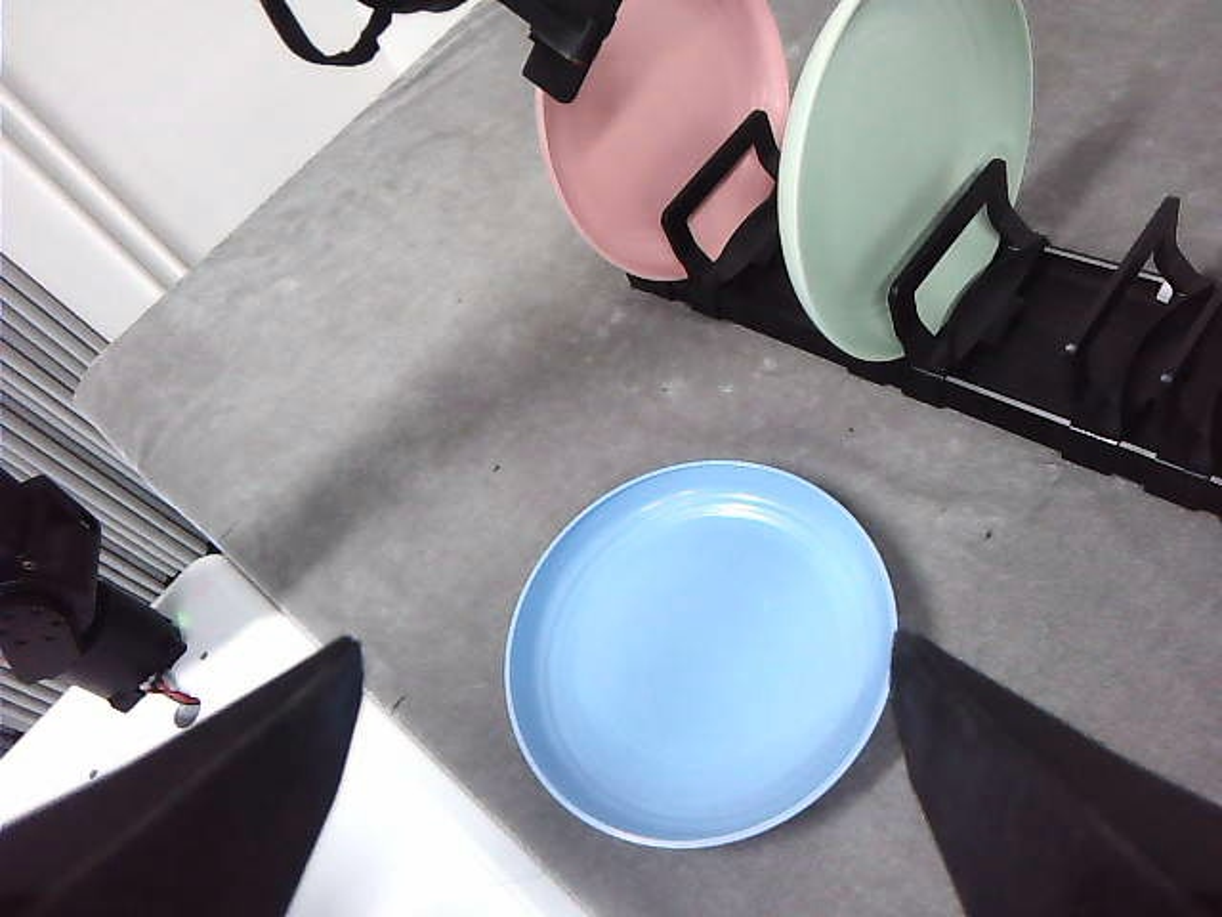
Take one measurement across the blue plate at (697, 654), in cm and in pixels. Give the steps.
Real size ≈ 19.4 cm
Opposite edges: (700, 463), (700, 845)
Size in the image = 845 - 463 = 382 px
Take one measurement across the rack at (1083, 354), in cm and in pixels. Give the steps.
Real size ≈ 12.5 cm
Opposite edges: (923, 400), (1007, 189)
Size in the image = √((1007 - 923)² + (400 - 189)²) = 227 px
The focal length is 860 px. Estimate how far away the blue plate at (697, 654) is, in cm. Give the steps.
Distance = focal length · real size / size in the image = 860 · 19.4 / 382 = 43.7 cm
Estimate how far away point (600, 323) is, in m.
0.610
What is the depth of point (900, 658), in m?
0.118
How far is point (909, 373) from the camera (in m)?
0.470
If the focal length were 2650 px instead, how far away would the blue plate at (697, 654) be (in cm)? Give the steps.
Distance = focal length · real size / size in the image = 2650 · 19.4 / 382 = 134.6 cm
